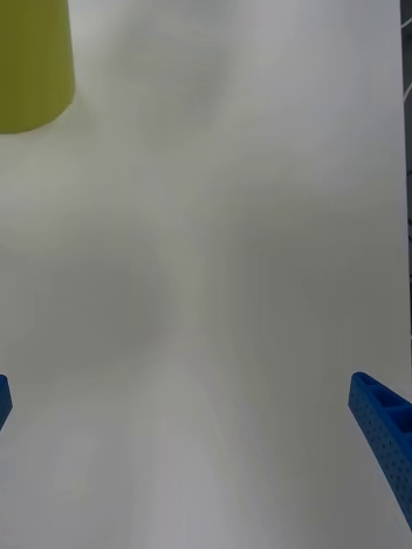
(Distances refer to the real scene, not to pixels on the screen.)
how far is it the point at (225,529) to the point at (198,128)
Somewhere around 44.6 centimetres.
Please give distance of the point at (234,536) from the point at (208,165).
~38.9 centimetres
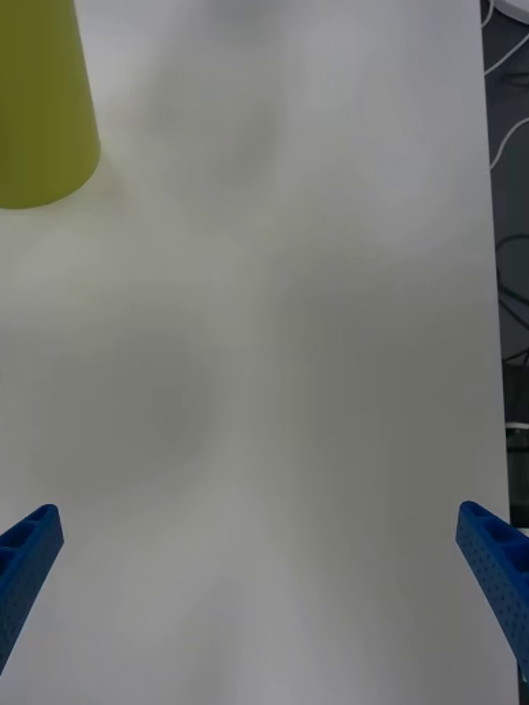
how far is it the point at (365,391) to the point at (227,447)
Somewhere around 13.1 centimetres.
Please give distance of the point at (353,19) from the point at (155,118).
~33.6 centimetres
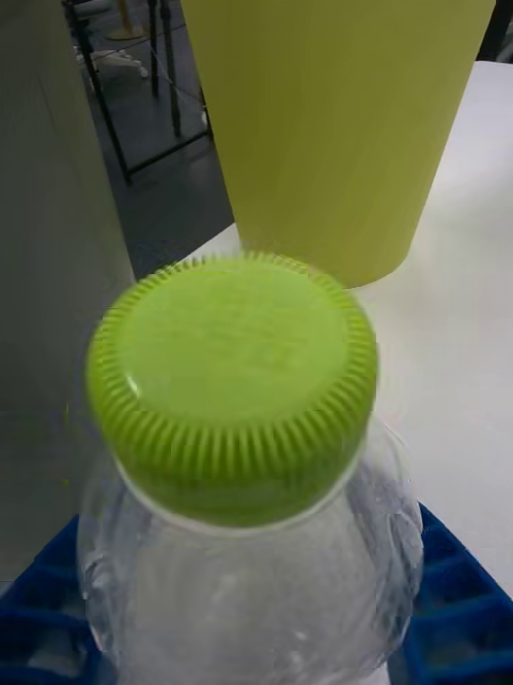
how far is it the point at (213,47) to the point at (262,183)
Somewhere around 8.4 centimetres.
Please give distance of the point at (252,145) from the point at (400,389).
~18.8 centimetres
